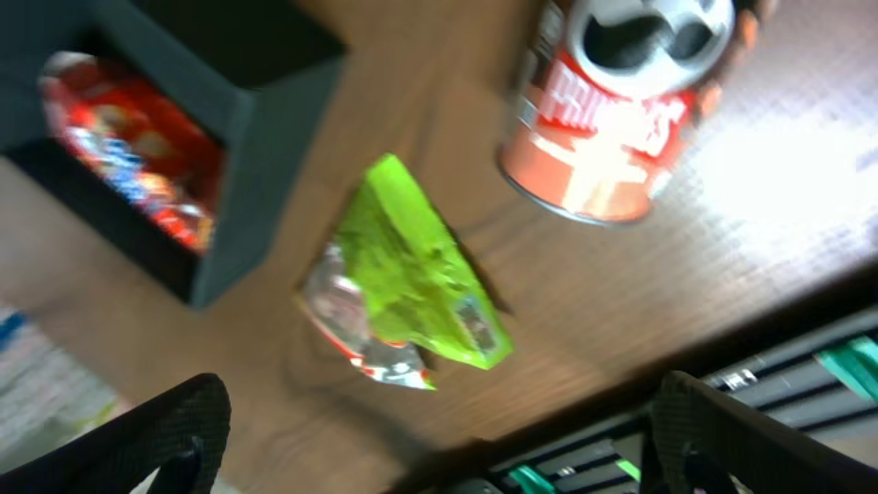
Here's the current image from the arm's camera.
What's the range from the camera to the green packet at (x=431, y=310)?
261 mm
How far does the green packet sit to either side of the jaws?
left by 3 mm
